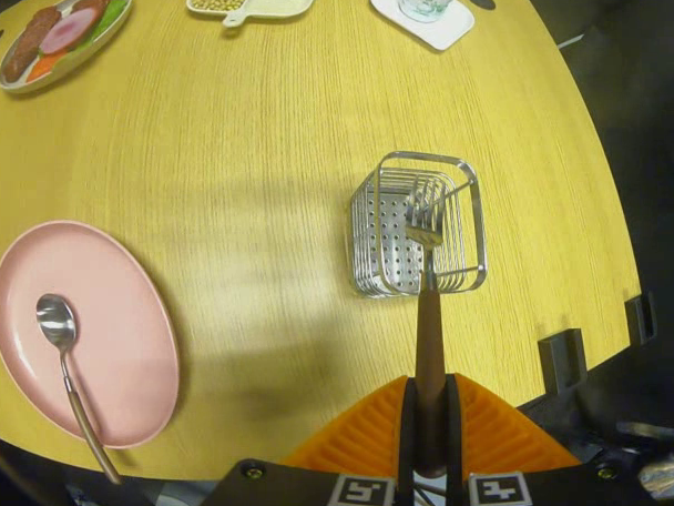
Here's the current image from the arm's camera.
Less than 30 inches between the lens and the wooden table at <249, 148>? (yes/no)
Yes.
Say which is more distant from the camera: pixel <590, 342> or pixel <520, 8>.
Farther: pixel <520, 8>
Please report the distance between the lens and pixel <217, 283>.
11.5 inches, roughly.
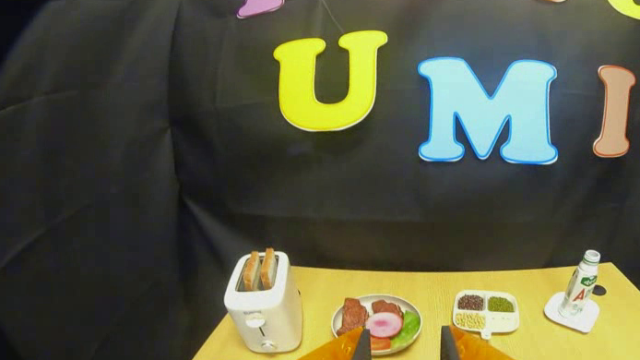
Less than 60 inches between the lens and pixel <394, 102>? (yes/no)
Yes.
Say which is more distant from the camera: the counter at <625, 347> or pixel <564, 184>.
Farther: pixel <564, 184>
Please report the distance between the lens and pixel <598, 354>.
12.5 inches, roughly.
